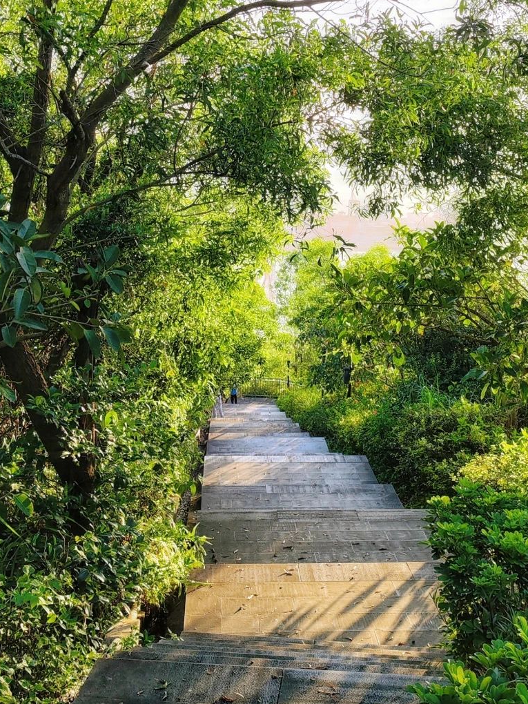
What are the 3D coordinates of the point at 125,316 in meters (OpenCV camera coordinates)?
(-0.60, -0.16, 3.21)

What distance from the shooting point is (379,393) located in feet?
37.2

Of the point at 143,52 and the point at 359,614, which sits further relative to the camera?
the point at 359,614

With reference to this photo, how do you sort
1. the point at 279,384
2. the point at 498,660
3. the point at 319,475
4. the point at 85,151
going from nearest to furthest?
the point at 498,660, the point at 85,151, the point at 319,475, the point at 279,384

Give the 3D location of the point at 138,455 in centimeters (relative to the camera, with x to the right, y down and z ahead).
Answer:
(-77, 62, 462)

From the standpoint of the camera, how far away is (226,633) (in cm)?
473

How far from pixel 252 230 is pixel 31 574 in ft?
9.90

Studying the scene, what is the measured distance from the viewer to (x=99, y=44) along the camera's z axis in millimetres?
3350

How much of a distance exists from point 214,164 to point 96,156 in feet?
2.99

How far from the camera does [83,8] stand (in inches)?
155

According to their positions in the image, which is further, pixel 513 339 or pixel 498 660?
pixel 513 339

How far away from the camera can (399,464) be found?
29.7ft

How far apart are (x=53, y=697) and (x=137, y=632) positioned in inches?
34.7

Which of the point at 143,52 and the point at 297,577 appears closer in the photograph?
the point at 143,52

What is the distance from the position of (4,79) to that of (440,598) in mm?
3853

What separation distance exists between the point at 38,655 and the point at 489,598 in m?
1.86

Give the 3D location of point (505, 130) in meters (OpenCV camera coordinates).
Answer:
(1.84, -1.69, 5.37)

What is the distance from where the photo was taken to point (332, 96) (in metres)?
4.44

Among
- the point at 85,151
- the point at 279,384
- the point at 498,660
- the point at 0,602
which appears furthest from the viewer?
the point at 279,384

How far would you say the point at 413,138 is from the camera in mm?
4478

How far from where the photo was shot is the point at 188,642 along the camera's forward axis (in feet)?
13.5

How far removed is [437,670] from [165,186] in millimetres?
3129

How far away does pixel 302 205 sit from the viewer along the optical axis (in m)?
4.37
